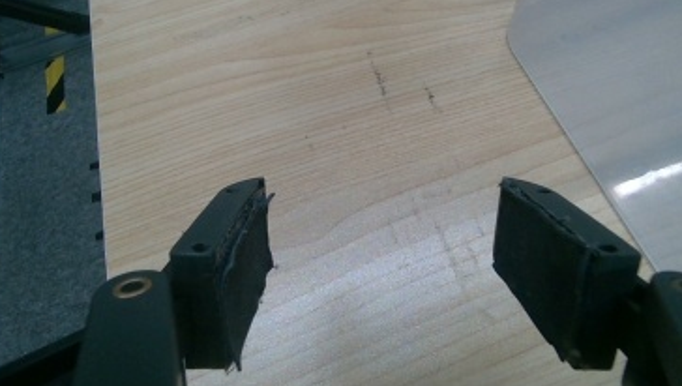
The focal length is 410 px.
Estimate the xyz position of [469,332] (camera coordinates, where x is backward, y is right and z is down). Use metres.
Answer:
(-0.157, 0.049, 0.054)

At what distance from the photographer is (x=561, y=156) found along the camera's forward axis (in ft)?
0.589

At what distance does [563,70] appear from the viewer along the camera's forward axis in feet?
0.557

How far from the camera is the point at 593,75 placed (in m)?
0.154

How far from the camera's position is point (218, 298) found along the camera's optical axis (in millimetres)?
72

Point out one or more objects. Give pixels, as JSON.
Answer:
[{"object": "clear box", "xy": [637, 100]}]

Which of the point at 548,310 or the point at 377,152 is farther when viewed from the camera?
the point at 377,152

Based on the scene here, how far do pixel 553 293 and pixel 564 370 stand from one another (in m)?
0.090

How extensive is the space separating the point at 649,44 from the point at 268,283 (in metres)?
0.161

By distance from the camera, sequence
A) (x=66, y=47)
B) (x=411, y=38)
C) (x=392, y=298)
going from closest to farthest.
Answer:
1. (x=392, y=298)
2. (x=411, y=38)
3. (x=66, y=47)

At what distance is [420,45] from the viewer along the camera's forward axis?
21.2 centimetres

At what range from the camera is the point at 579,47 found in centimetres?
15.6

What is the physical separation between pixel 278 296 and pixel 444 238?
7.4 centimetres

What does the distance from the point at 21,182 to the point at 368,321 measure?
1085 millimetres

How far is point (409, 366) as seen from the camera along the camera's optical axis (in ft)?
0.510

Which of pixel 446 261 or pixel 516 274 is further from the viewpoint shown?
pixel 446 261

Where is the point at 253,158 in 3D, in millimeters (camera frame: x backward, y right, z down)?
(-199, -43, -17)

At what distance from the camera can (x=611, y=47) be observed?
0.140 meters
